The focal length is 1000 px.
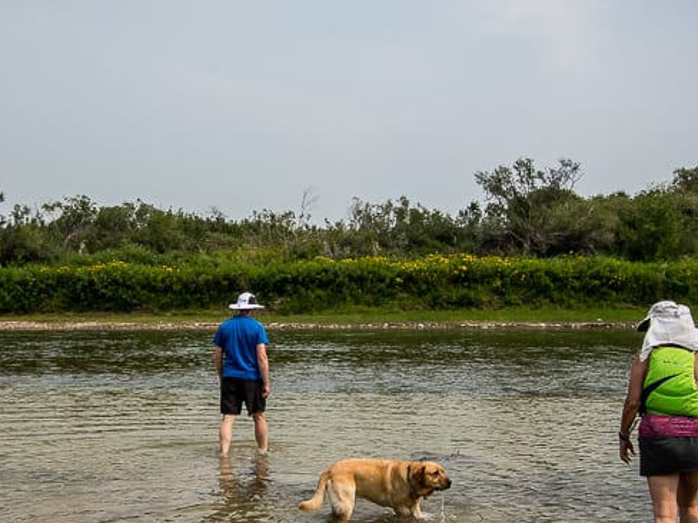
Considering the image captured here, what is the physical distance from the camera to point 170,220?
6726cm

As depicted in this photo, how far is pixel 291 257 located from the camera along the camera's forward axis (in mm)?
53294

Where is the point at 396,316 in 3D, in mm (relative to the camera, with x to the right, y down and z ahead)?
(2130, 2469, 44858)

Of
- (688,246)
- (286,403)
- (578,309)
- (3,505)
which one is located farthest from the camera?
(688,246)

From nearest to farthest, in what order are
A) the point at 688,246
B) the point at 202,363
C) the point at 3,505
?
the point at 3,505 < the point at 202,363 < the point at 688,246

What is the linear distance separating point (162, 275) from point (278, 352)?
1819 cm

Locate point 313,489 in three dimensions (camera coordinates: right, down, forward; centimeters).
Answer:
(-40, 256, 1119)

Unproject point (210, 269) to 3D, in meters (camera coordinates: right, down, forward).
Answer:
(-6.66, 0.38, 47.94)

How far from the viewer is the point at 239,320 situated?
1336 centimetres

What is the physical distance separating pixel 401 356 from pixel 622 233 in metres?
33.3

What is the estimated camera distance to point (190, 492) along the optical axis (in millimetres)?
10897

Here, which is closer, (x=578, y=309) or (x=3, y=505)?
(x=3, y=505)

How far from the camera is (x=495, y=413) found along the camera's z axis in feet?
57.3

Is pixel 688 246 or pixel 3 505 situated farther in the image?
pixel 688 246

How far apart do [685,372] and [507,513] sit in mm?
3230

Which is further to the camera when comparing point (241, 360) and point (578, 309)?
point (578, 309)

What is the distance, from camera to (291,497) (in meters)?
10.8

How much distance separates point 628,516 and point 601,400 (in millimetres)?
9544

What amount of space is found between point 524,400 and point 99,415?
7.98 metres

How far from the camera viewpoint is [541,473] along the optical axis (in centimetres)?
1208

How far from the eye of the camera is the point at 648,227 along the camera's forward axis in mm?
57547

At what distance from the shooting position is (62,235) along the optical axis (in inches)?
2501

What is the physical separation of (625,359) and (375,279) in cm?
2069
